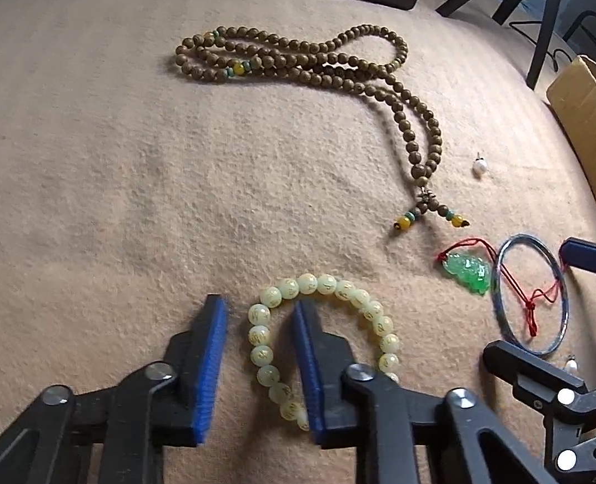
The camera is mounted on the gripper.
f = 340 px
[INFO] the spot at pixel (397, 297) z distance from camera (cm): 14
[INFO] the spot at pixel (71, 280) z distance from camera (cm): 11
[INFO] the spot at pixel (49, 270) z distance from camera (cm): 11
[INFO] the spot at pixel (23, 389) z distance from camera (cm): 9
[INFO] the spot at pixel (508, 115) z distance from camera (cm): 22
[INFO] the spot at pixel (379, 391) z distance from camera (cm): 7
